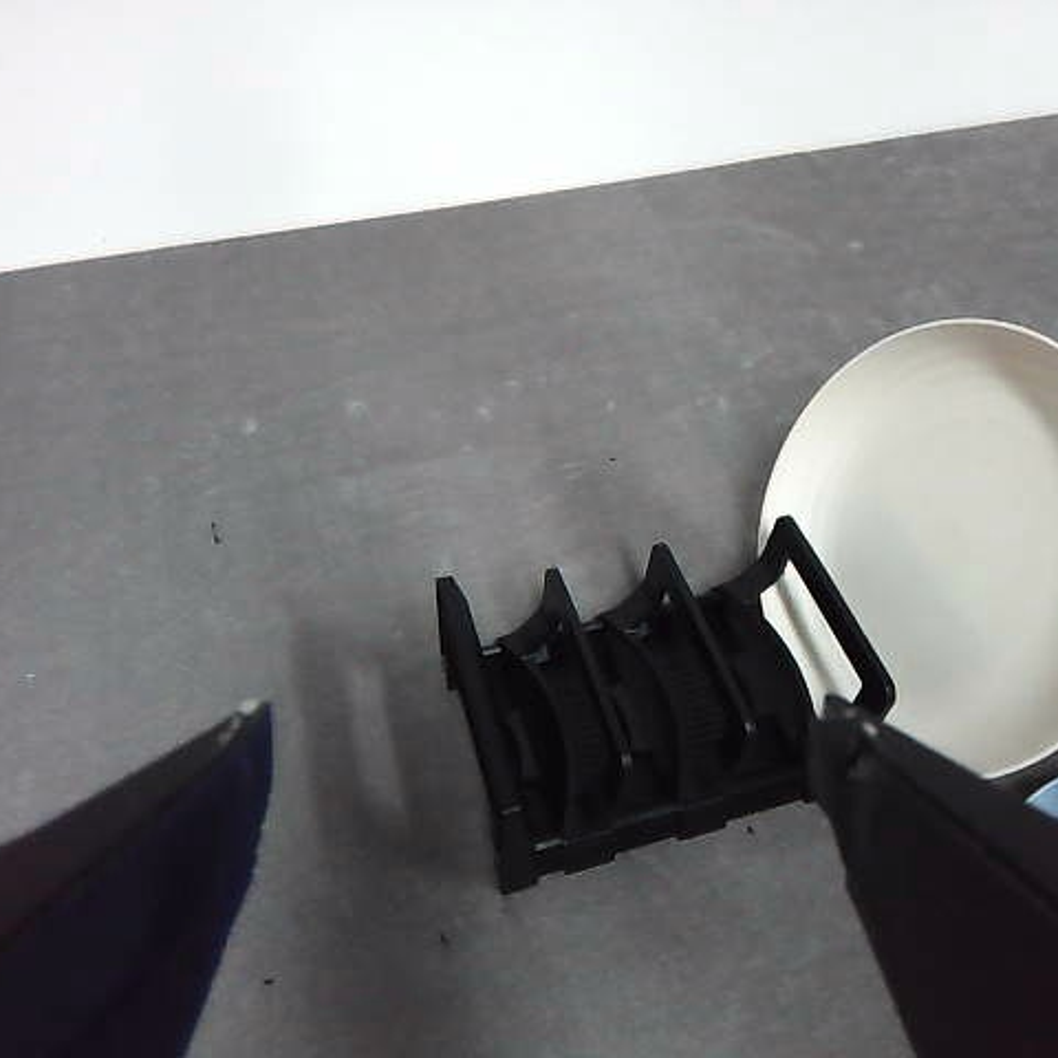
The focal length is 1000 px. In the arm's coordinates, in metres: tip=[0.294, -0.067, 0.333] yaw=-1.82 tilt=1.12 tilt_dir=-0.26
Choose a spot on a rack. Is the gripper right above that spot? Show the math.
Rack: at (640, 708)
Where the gripper would land: below the image
Error right in the image ≈ 0.051 m
Error up in the image ≈ 0.200 m
Image right, in the arm's axes = (cos(yaw), sin(yaw)) = (cos(-1.82), sin(-1.82)) = (-0.247, -0.969)
Image up, in the arm's axes = (-sin(yaw), cos(yaw)) = (0.969, -0.247)
Move = error right * image right + error up * image up = 0.051 * (-0.247, -0.969) + 0.200 * (0.969, -0.247) = (0.181, -0.099) m
New position = tip + move = (0.294, -0.067) + (0.181, -0.099) = (0.475, -0.166) m
Distance to move = sqrt(0.181^2 + (-0.099)^2) = 0.206 m
Lined up (within 0.02 m)? 0.206 >= 0.02, so no
